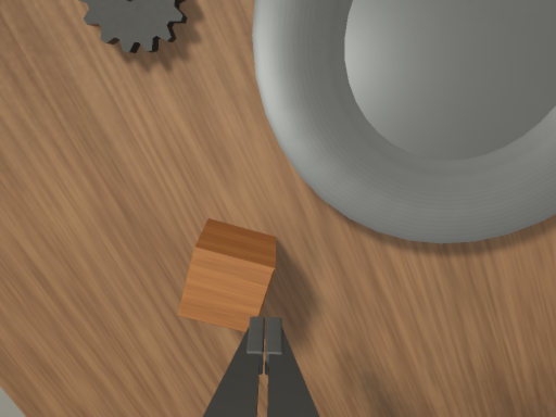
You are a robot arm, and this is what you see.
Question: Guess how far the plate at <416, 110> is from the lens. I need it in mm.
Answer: about 205 mm

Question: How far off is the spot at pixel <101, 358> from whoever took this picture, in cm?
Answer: about 26.3 cm

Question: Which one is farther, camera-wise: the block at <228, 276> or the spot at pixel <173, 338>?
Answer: the spot at pixel <173, 338>

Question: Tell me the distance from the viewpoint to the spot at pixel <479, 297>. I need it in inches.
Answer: about 9.7 in

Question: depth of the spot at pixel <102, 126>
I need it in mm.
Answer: about 212 mm

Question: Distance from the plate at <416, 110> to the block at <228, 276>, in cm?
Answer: about 12.9 cm

